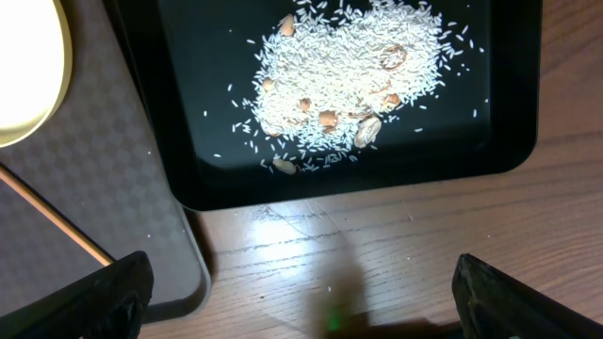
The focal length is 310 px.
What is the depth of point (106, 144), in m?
0.273
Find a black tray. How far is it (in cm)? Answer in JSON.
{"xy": [189, 179], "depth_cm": 26.1}
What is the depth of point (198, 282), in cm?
30.8
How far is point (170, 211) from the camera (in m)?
0.287
